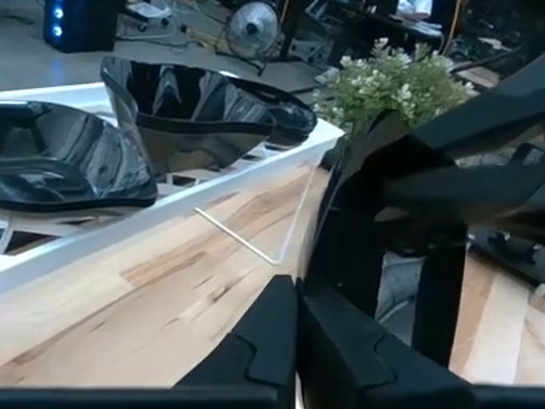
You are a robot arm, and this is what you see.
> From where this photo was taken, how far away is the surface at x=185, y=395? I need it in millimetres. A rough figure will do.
34 mm
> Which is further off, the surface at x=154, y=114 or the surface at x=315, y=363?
the surface at x=154, y=114
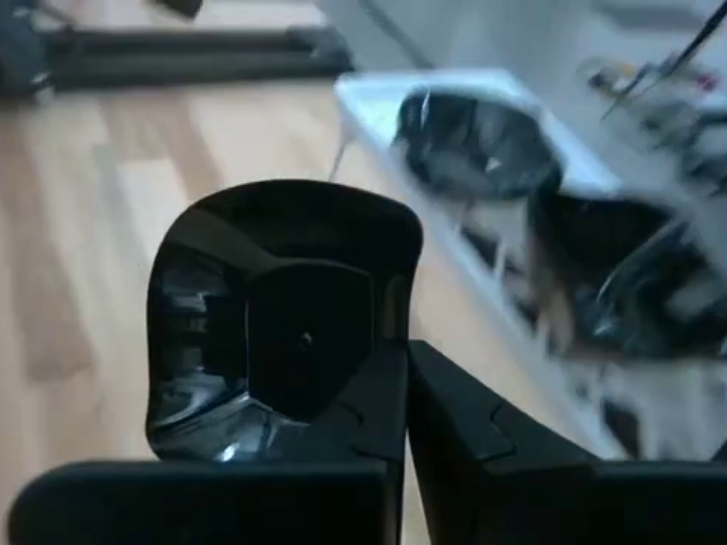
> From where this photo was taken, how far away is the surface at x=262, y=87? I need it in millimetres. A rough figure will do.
521 mm
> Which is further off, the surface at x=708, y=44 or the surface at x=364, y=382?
the surface at x=708, y=44
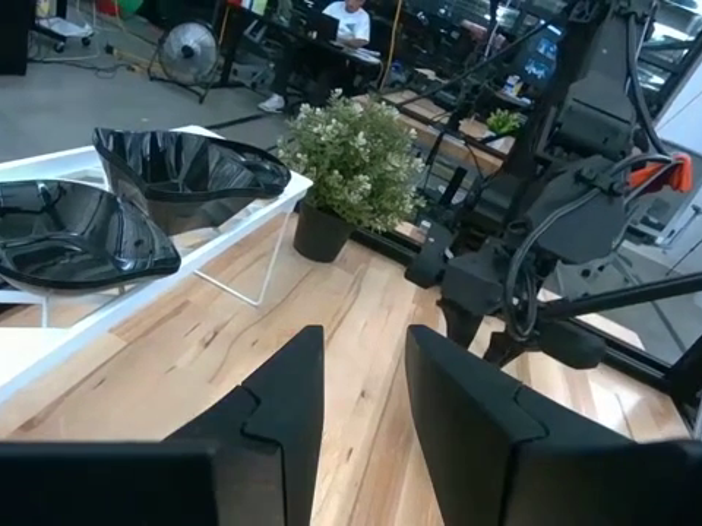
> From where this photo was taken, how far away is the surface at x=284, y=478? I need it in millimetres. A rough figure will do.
58 mm
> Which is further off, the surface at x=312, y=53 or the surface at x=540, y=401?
the surface at x=312, y=53
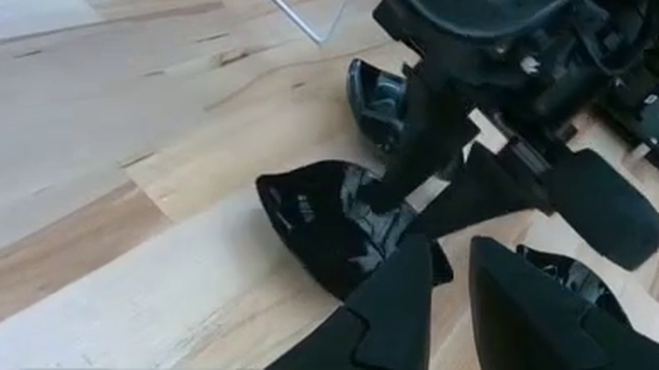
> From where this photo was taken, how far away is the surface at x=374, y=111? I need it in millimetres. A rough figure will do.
356 mm
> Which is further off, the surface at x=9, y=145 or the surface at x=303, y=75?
the surface at x=303, y=75
